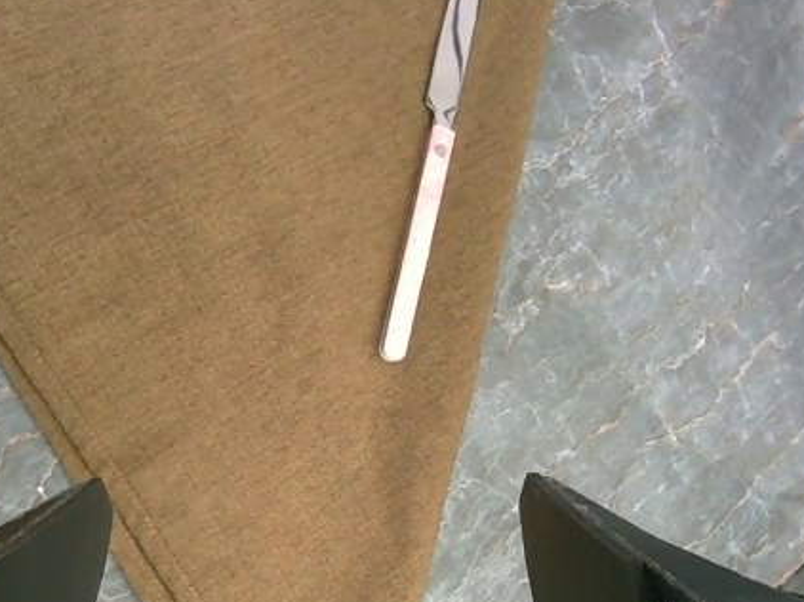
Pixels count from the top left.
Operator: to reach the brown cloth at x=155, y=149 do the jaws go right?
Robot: No.
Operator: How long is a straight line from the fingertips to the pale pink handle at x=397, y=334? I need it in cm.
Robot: 21.4 centimeters, roughly.
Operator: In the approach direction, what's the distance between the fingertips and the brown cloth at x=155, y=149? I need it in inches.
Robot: It's 7.7 inches.
